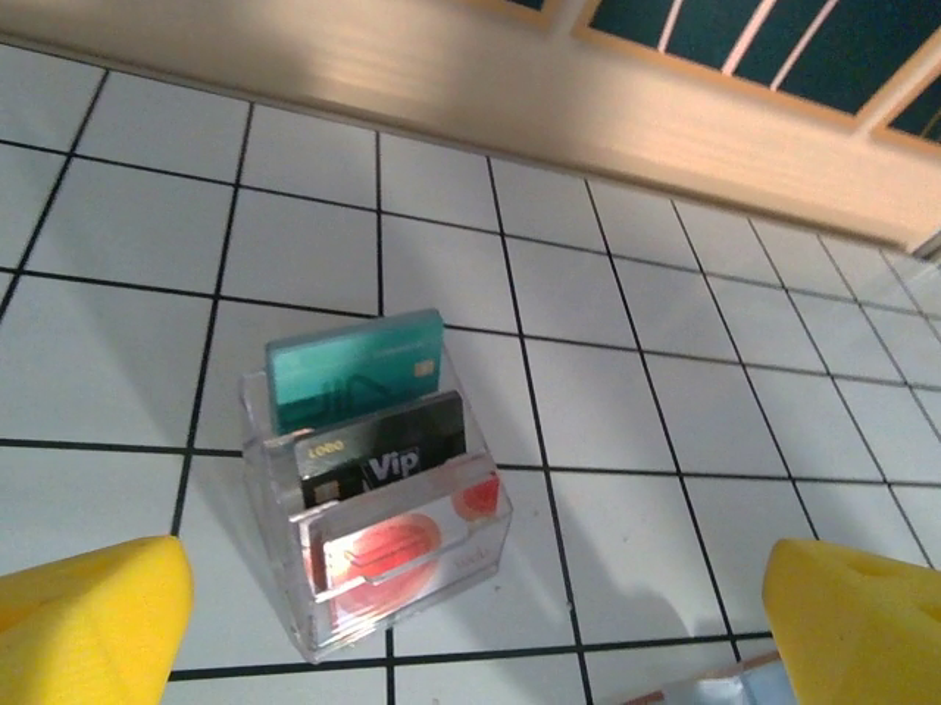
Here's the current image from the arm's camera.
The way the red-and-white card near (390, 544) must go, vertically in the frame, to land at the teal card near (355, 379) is up.
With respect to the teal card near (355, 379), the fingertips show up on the right side of the frame.
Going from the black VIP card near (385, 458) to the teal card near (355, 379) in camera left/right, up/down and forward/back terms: 1.5cm left, 3.7cm up and 0.4cm forward.
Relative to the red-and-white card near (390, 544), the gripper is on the right.
